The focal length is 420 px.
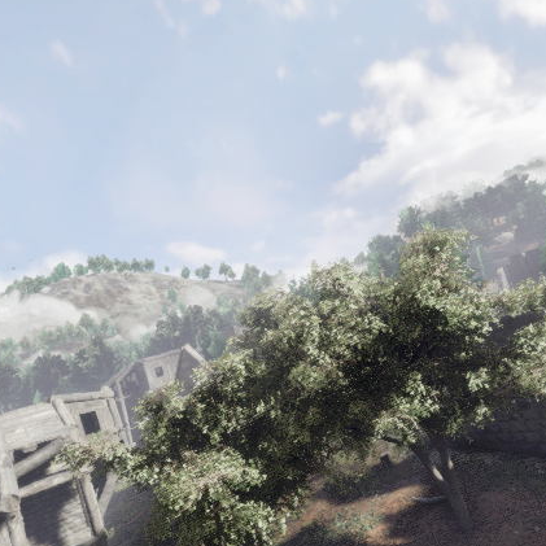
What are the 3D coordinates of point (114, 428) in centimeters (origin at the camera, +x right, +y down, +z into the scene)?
(-743, 746, 1885)

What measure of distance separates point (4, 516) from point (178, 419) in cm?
699

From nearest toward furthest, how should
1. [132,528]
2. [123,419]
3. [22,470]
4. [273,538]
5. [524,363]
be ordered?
[524,363] → [22,470] → [273,538] → [132,528] → [123,419]

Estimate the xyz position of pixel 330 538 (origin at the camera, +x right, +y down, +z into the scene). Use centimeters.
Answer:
(202, 947, 1368)

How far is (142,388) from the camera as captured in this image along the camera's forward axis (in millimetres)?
38736

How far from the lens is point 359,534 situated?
12.7m

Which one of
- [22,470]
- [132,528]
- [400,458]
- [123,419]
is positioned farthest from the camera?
[123,419]

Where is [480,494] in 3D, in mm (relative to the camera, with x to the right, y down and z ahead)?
(6491, 7011, 12234)

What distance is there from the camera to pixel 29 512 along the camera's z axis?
627 inches

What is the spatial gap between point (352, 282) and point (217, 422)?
5920mm

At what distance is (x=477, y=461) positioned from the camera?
1421 centimetres

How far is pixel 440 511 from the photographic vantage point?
1218 centimetres

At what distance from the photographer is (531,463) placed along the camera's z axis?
13.5 metres

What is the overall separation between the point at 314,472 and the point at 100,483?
47.3ft

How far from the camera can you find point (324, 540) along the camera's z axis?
43.8 feet

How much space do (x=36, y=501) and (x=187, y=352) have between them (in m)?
13.4

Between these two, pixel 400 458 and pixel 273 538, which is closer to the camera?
pixel 273 538

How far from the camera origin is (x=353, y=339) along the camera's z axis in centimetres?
1032

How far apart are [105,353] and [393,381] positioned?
7518 centimetres

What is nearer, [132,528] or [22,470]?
[22,470]

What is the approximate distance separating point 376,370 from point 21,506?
51.1ft

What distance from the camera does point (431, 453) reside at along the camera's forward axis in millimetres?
16847
